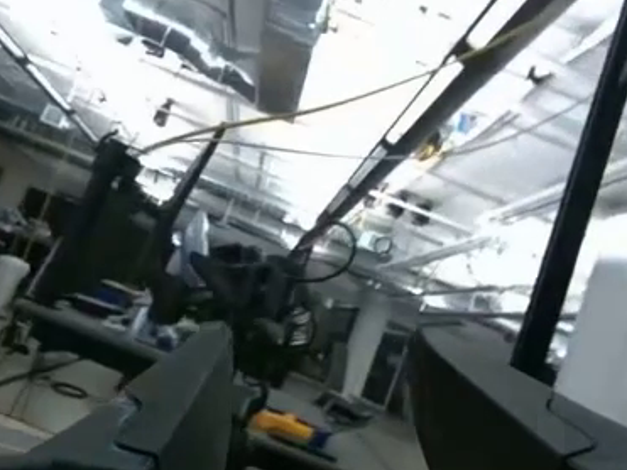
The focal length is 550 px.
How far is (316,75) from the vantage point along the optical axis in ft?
12.997

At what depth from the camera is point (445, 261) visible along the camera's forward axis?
16.922 feet

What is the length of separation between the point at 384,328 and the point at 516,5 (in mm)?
3322

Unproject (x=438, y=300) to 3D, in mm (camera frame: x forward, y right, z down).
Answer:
(5189, 1152, 608)

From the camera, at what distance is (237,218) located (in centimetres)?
480.2

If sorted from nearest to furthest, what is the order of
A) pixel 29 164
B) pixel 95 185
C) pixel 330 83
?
1. pixel 95 185
2. pixel 330 83
3. pixel 29 164

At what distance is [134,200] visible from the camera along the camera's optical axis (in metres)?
1.323

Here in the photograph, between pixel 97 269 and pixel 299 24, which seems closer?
pixel 97 269

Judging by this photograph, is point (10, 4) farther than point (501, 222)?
No

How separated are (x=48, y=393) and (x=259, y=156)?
8.185ft

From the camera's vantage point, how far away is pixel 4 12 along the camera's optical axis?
4066 mm

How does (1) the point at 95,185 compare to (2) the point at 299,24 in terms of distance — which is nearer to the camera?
(1) the point at 95,185

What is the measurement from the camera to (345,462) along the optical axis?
1.136m

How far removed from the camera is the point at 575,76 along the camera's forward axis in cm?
336.6

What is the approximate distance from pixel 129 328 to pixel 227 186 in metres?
3.698

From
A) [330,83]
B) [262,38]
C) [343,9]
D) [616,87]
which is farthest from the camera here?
[330,83]

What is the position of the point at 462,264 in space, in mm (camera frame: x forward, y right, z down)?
(5153, 1357, 275)

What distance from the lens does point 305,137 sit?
462.7 centimetres

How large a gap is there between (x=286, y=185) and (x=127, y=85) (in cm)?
162.3

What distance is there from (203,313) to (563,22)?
3071mm

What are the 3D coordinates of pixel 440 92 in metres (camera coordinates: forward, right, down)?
(2.836, 0.633, -0.720)

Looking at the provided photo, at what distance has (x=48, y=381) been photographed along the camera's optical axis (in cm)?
400.9

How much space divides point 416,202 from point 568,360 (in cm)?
183.8
